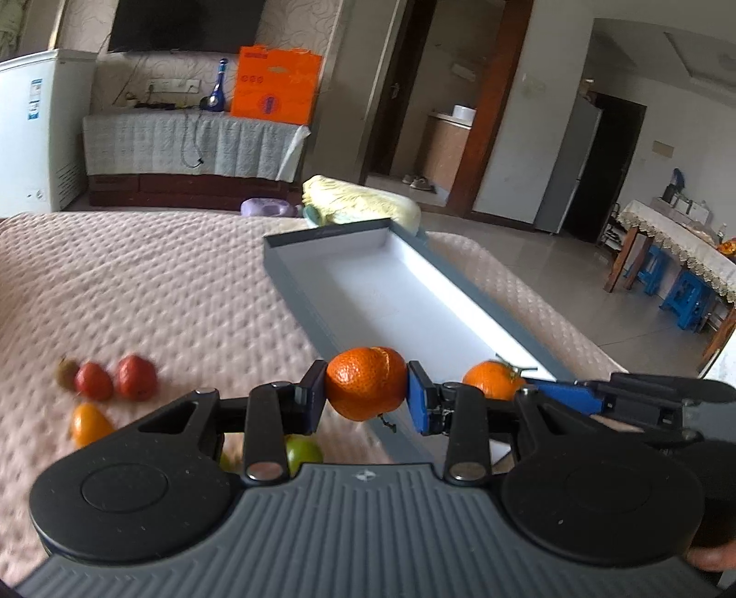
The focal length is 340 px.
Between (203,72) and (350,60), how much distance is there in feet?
2.963

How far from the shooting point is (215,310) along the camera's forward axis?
325mm

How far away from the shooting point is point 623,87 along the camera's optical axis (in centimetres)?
295.3

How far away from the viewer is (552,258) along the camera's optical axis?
8.680 ft

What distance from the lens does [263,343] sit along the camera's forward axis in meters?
0.304

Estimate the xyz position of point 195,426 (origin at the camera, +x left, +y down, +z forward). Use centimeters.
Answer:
(4.4, 3.5, 7.5)

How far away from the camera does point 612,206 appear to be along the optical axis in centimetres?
336.7

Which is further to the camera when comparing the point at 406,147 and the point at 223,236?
the point at 406,147

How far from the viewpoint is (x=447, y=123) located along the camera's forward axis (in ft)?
10.165

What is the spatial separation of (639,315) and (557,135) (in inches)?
68.53

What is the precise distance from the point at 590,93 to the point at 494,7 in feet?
5.003

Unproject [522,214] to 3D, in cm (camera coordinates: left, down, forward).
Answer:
(-148.6, -70.0, 298.4)

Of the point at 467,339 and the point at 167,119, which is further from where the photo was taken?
the point at 167,119

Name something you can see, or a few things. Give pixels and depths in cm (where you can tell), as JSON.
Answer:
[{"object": "orange tangerine", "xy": [367, 384], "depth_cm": 12.4}, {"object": "green fruit", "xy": [301, 453], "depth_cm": 19.4}, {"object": "brownish fruit", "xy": [67, 373]}, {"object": "bare white floor", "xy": [382, 295], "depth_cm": 38.0}, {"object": "yellow-orange fruit", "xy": [90, 426], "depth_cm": 14.9}]

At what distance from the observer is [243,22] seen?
56.01 inches

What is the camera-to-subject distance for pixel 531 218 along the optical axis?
10.028ft

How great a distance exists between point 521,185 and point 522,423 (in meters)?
3.166

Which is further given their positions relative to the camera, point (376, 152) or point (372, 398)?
point (376, 152)
